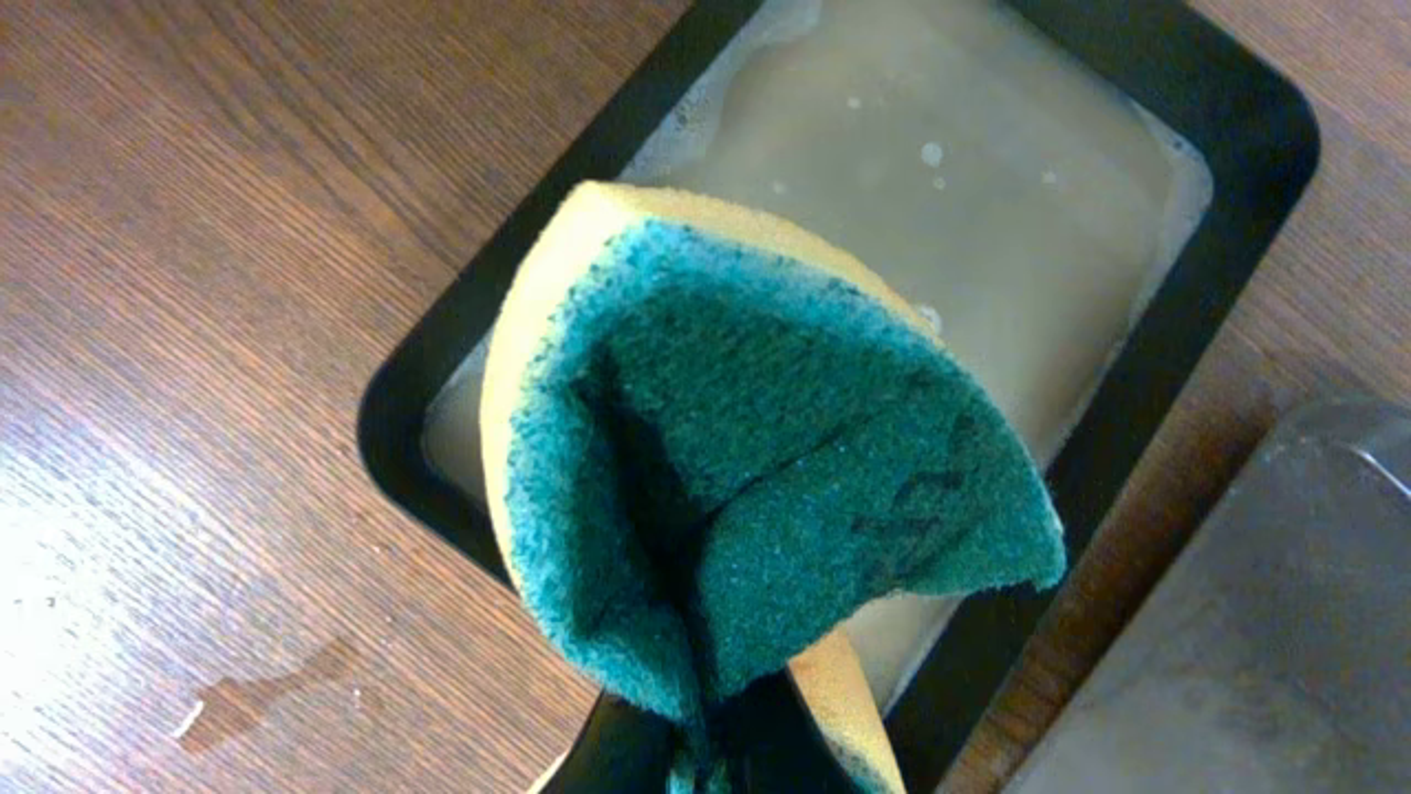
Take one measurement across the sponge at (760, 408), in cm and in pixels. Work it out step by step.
Real size ≈ 4.6 cm
Edges: (493, 525), (934, 333)
Apparent size = √((934 - 493)² + (525 - 333)²) = 481 px
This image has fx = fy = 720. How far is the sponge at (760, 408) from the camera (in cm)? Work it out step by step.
Distance from the camera = focal length × real size / apparent size = 720 × 4.6 / 481 = 6.9 cm
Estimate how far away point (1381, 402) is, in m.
0.267
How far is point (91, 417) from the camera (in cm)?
21.9
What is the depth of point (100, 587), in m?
0.213
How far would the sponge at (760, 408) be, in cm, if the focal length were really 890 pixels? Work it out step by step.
Distance from the camera = focal length × real size / apparent size = 890 × 4.6 / 481 = 8.5 cm
